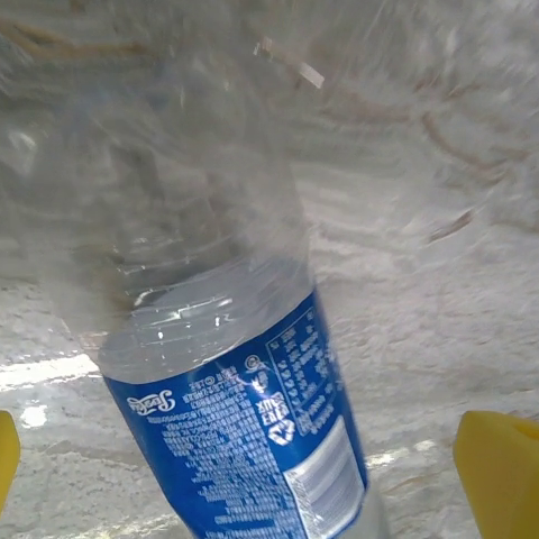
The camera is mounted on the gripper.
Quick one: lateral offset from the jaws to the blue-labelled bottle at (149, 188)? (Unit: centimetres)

2.7 centimetres left

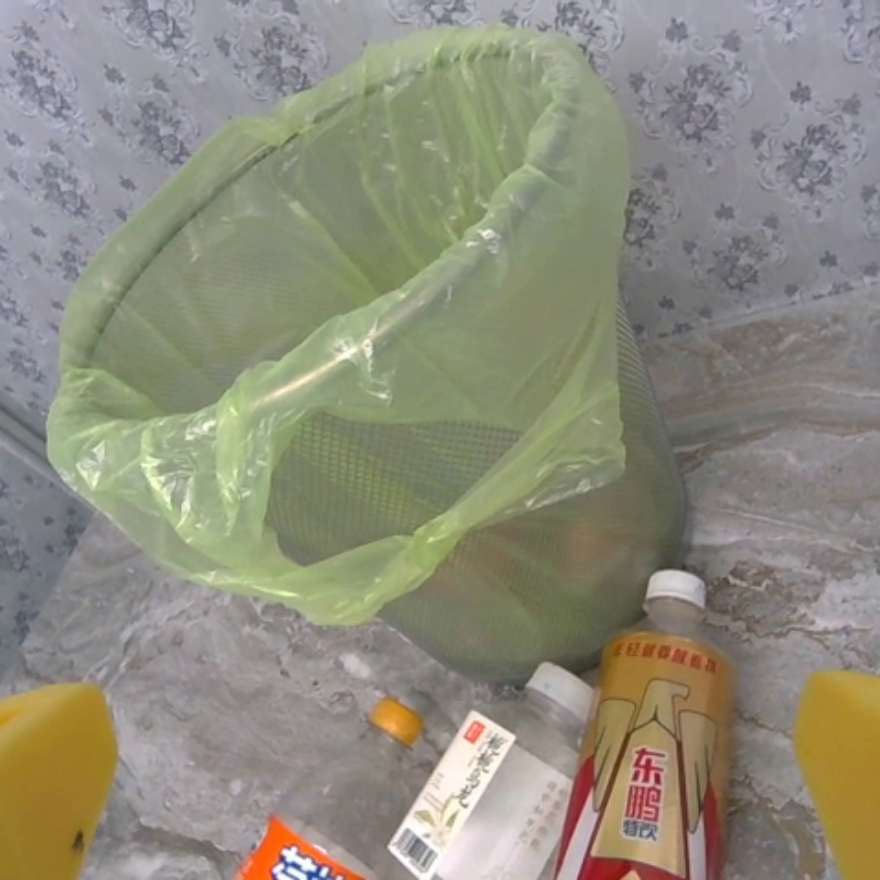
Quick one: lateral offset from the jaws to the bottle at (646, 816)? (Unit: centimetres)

8.3 centimetres right

